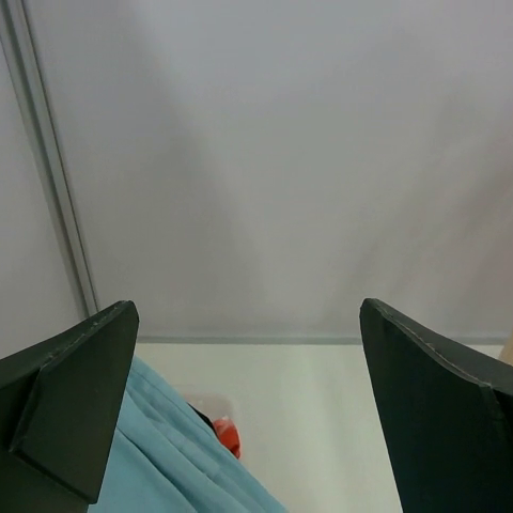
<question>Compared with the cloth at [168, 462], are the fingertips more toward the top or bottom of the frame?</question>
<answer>The fingertips are nearer the top of the frame than the cloth at [168, 462].</answer>
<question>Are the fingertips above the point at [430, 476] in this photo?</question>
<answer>Yes.</answer>
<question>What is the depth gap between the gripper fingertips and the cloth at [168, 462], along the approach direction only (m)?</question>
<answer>The cloth at [168, 462] is 0.019 m ahead.</answer>
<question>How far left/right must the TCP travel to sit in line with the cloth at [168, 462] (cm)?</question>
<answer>For the cloth at [168, 462]: 7.0 cm left.</answer>
